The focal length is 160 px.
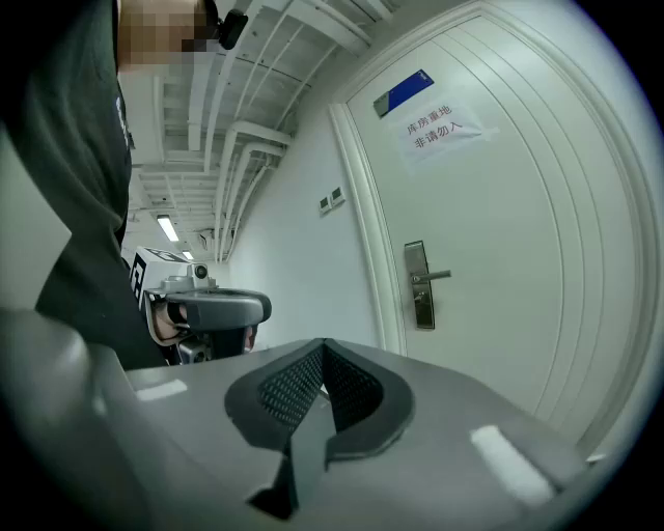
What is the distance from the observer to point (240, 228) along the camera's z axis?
273.1 centimetres

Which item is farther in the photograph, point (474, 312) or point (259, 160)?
point (259, 160)

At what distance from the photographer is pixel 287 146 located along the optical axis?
118.3 cm

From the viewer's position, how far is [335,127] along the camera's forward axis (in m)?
0.720

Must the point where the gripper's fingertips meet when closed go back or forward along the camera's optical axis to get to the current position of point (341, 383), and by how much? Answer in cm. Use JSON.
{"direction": "back", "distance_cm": 2.7}

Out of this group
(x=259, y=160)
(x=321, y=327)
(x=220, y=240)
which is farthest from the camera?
(x=220, y=240)

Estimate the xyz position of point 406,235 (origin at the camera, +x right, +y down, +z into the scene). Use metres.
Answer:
(0.291, -0.107, 0.575)

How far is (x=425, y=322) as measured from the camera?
1.751 ft

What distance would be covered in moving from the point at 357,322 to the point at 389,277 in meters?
0.321

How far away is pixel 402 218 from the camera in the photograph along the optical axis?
1.891ft

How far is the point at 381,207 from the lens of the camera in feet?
2.092

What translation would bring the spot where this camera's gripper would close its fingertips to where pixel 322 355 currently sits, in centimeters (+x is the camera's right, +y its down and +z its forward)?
(0.1, 0.9, -1.0)

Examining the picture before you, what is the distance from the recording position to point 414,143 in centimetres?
47.8

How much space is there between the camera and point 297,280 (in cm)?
123.3

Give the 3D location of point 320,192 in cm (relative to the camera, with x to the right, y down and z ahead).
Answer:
(-7.2, -44.0, 92.0)

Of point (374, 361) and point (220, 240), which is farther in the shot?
point (220, 240)

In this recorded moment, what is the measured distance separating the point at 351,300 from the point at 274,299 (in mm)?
1143

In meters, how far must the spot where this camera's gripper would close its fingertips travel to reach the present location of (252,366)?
0.052

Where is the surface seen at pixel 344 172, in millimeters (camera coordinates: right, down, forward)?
(69, -476, 754)

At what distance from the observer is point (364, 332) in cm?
77.1

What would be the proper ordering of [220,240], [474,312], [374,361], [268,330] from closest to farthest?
[374,361]
[474,312]
[268,330]
[220,240]

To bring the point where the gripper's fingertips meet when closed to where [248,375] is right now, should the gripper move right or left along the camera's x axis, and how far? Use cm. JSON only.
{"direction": "left", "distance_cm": 3.1}

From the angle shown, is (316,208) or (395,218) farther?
(316,208)

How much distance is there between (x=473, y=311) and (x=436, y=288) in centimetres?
15.3

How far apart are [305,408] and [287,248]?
129.6 cm

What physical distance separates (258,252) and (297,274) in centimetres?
99.4

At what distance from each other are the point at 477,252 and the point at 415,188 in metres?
0.316
